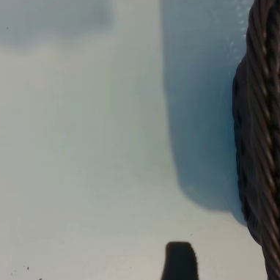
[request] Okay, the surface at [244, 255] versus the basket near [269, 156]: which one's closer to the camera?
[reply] Looks like the basket near [269, 156].
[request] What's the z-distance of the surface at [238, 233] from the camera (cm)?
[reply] Around 35.6 centimetres.
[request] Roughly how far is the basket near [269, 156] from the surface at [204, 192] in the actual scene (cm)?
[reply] It's about 11.1 centimetres.
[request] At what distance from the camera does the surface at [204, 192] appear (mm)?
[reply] I'd estimate 347 millimetres.
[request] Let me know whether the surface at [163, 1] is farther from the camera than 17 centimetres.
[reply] Yes.
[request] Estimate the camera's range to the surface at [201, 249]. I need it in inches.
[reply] The surface at [201, 249] sits about 13.7 inches away.
